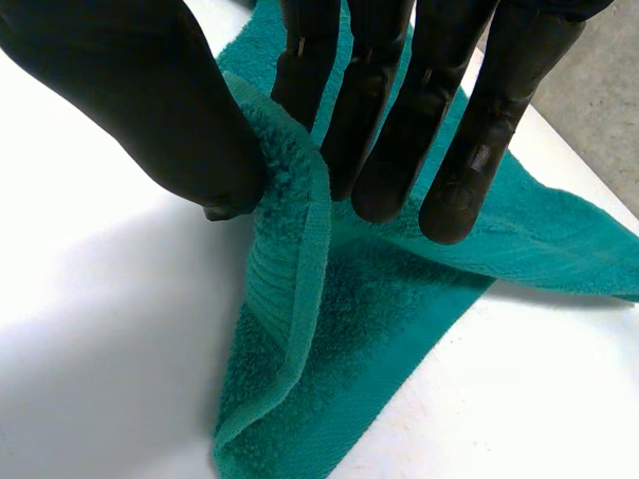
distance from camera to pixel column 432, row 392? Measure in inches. Approximately 7.2 inches.
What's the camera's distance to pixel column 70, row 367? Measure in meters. Approximately 0.120 meters.
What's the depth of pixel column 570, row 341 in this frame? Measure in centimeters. Approximately 27.0 centimeters.
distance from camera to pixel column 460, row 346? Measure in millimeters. Approximately 211 millimeters.
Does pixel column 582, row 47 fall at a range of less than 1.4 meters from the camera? Yep.
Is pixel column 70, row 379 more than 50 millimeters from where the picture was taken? Yep.
